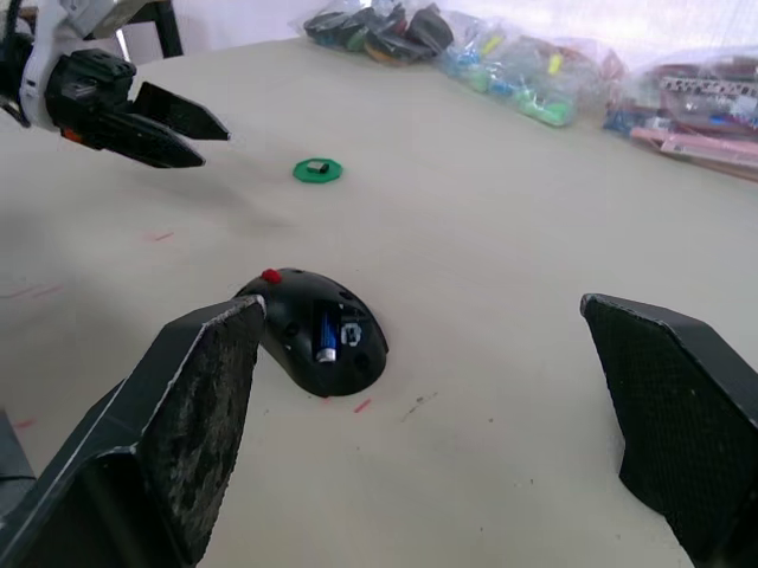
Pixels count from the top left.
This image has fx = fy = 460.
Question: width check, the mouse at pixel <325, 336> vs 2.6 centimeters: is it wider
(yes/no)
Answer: Yes.

